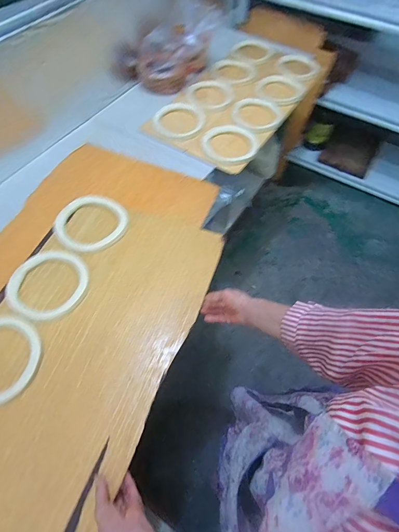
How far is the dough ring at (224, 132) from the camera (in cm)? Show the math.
Edges: (200, 145), (259, 145)
Actual span ≈ 20.3 cm
Span in pixels = 259 - 200 = 59 px
Focal length ≈ 290 px
Distance = focal length * actual span / span in pixels = 290 * 20.3 / 59 = 99.8 cm
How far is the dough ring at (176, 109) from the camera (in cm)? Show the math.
Edges: (151, 121), (205, 121)
Actual span ≈ 19.3 cm
Span in pixels = 205 - 151 = 54 px
Distance = focal length * actual span / span in pixels = 290 * 19.3 / 54 = 103.6 cm
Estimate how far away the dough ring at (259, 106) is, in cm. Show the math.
Edges: (233, 106), (281, 123)
Actual span ≈ 18.4 cm
Span in pixels = sqrt((281 - 233)^2 + (123 - 106)^2) = 51 px
Distance = focal length * actual span / span in pixels = 290 * 18.4 / 51 = 104.6 cm
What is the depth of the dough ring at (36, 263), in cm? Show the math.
Edges: (6, 285), (88, 285)
Actual span ≈ 19.8 cm
Span in pixels = 88 - 6 = 82 px
Distance = focal length * actual span / span in pixels = 290 * 19.8 / 82 = 70.0 cm
